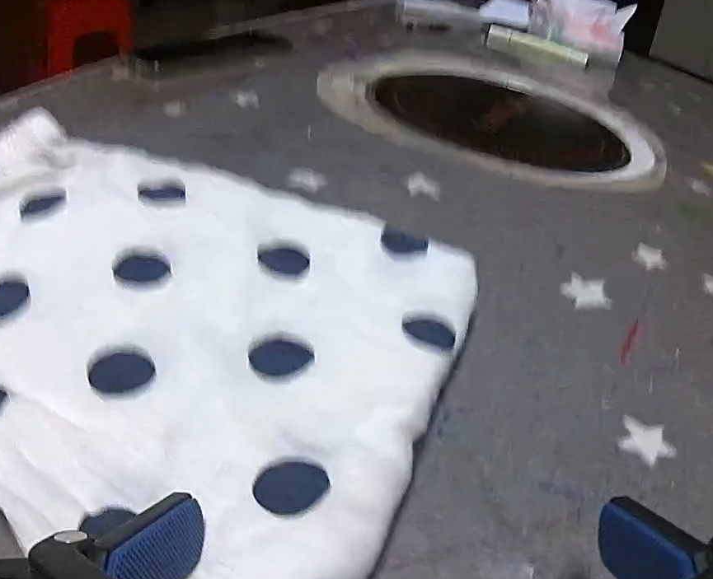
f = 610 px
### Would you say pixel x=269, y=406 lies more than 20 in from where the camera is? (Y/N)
N

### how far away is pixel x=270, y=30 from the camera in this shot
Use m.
0.670 m

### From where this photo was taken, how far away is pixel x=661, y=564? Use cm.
9.6 cm

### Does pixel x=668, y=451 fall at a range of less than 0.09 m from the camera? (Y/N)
N

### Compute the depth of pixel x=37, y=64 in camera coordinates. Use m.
1.762 m

